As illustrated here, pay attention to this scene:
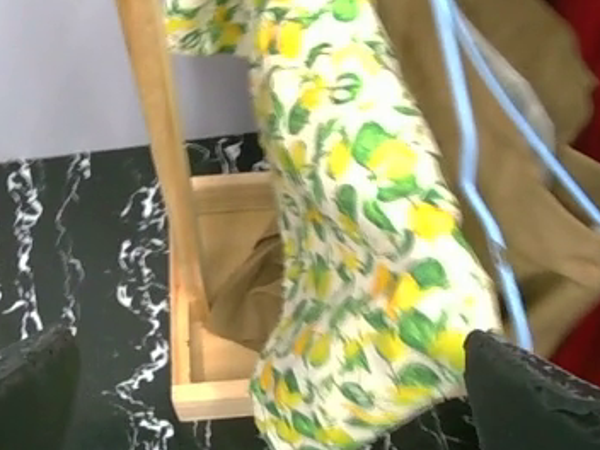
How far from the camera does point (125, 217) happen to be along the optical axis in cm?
71.3

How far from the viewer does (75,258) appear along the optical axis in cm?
68.3

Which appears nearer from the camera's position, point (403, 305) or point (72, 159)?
point (403, 305)

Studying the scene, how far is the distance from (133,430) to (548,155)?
1.415 feet

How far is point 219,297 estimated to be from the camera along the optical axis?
0.634 meters

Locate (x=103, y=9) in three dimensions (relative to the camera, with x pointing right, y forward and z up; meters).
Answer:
(-0.178, 0.605, 0.195)

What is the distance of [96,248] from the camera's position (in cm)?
69.1

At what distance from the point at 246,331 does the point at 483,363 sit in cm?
49.8

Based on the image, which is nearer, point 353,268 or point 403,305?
point 403,305

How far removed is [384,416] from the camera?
34.0 centimetres

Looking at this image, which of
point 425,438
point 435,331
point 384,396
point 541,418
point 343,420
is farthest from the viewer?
point 425,438

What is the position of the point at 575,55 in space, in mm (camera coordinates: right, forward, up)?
(175, 431, 107)

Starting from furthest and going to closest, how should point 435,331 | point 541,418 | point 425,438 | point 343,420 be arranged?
point 425,438 > point 343,420 > point 435,331 > point 541,418

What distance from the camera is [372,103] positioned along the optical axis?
33.5cm

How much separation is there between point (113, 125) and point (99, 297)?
7.78 inches

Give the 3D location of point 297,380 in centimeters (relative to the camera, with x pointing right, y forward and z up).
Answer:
(-0.2, 37.6, -8.9)

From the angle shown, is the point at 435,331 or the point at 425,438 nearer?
the point at 435,331

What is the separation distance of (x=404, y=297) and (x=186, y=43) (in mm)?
339

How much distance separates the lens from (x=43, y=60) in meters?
0.641

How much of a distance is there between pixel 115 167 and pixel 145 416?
29.3 centimetres

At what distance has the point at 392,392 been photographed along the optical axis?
0.318m

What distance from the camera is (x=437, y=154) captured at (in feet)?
1.088

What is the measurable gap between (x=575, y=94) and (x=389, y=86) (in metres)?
0.152
